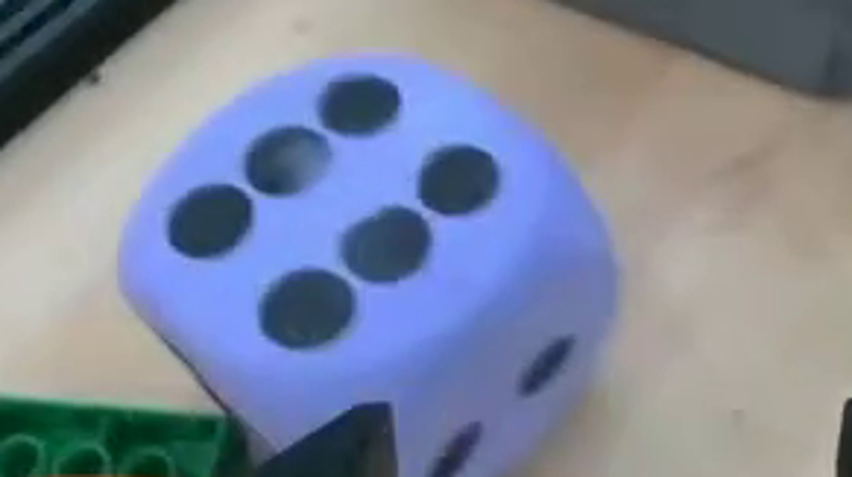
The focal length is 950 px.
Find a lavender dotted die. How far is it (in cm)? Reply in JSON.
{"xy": [370, 288], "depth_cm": 17.6}
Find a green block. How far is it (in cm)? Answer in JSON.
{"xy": [95, 443], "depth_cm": 21.2}
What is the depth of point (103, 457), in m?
0.210
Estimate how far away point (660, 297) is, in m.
0.261
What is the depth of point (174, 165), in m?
0.201
